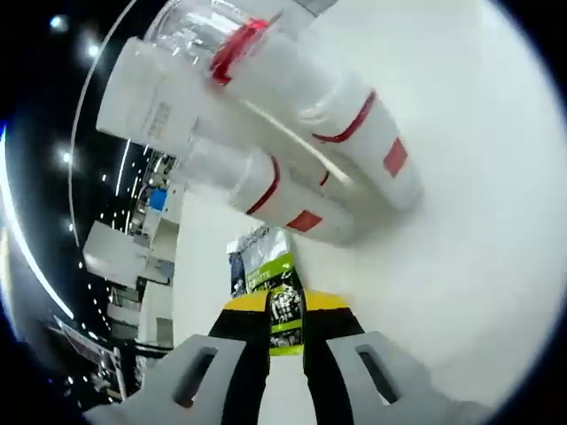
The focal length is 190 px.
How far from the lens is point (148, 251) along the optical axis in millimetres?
3075

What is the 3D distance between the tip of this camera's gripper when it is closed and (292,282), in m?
0.03

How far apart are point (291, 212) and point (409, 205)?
0.269 feet

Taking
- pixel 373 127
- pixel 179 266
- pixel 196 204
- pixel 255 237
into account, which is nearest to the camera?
pixel 373 127

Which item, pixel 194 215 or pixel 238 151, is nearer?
pixel 238 151

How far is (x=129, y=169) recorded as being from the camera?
13.400 ft

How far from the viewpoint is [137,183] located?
171.92 inches

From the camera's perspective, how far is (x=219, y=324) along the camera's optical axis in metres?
0.07

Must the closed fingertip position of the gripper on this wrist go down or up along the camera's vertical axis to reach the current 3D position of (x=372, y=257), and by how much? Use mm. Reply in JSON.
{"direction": "up", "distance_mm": 21}

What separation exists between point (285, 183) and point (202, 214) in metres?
0.45

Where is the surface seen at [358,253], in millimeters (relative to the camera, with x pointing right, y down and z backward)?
(55, 33, -130)

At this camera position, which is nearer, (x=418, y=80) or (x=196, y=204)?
(x=418, y=80)

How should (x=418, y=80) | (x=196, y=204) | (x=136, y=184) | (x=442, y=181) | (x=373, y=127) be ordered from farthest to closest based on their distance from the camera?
(x=136, y=184) > (x=196, y=204) > (x=418, y=80) > (x=442, y=181) > (x=373, y=127)

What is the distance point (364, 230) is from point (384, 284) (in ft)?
0.14

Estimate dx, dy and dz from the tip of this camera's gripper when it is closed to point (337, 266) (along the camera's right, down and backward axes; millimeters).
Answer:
(30, -10, -11)

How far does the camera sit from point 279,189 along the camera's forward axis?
3.24 inches

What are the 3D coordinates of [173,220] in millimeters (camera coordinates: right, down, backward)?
(-1787, 170, -2624)

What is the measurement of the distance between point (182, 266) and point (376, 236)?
531 millimetres

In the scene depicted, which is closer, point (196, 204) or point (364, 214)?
point (364, 214)

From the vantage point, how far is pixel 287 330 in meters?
0.14

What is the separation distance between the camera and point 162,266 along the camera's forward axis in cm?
341.3

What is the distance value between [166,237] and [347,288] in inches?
152.12

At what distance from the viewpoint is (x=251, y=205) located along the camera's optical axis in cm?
8.2

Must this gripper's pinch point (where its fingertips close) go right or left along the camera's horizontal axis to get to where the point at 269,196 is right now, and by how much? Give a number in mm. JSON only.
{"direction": "left", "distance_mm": 18}

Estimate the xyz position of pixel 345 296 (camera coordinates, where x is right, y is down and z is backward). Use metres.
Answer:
(0.045, 0.064, -0.124)

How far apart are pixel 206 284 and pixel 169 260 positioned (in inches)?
147.62

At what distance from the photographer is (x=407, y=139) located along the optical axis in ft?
0.41
